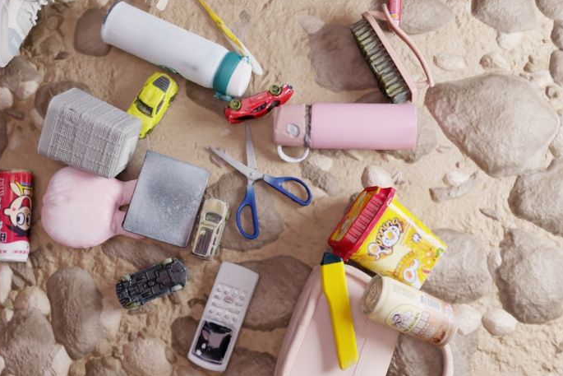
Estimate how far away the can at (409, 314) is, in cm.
96.4
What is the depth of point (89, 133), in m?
1.027
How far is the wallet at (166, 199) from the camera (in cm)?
107.7
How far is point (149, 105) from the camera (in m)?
1.095
